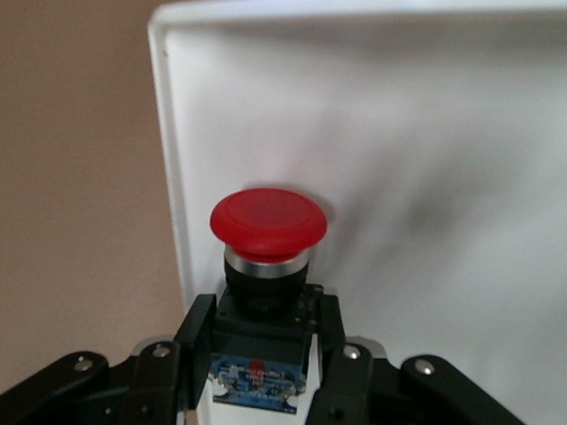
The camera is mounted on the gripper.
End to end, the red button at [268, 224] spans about 3.5 cm.
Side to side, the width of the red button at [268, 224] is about 2.4 cm.
